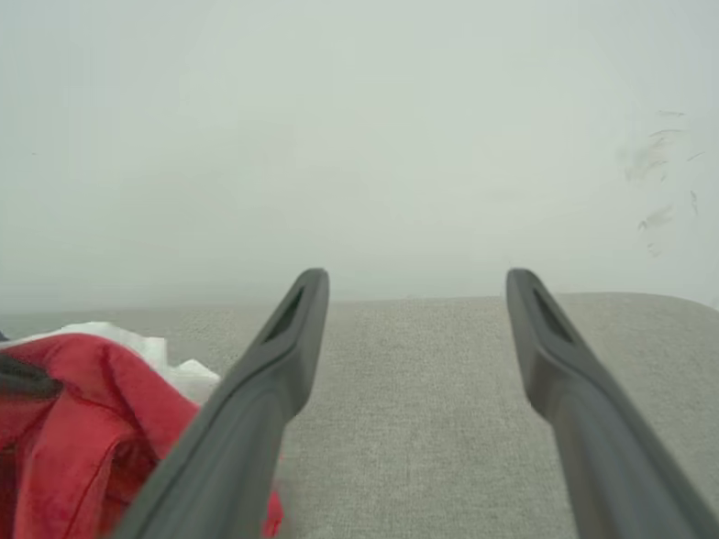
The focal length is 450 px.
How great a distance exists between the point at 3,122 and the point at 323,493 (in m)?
0.673

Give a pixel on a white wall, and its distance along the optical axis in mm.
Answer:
[377,68], 547 mm

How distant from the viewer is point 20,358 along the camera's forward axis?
0.650 feet

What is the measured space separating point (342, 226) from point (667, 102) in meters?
0.457

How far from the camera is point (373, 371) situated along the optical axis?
0.361 meters

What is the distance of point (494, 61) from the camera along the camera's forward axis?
1.728 feet

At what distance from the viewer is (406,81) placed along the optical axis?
1.801ft

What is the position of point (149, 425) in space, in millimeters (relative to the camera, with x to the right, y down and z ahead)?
(-92, 69, 209)

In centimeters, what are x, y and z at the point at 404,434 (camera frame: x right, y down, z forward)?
(3.0, 10.9, 29.6)

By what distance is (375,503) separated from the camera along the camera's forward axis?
25.4 cm

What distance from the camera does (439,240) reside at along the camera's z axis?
24.70 inches

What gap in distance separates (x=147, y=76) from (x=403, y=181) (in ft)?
1.154

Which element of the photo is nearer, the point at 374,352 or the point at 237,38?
the point at 374,352

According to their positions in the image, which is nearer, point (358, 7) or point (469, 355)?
point (469, 355)

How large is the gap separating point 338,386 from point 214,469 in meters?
0.285

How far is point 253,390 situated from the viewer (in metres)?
0.082

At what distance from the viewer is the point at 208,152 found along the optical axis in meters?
0.615

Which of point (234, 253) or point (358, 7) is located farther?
point (234, 253)

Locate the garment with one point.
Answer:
(10, 472)
